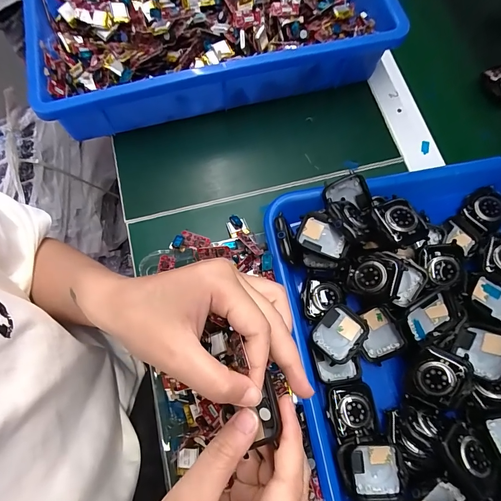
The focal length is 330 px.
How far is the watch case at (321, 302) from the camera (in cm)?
27.7
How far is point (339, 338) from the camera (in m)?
0.263
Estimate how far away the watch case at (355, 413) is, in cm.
25.4
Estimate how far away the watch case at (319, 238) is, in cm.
27.1
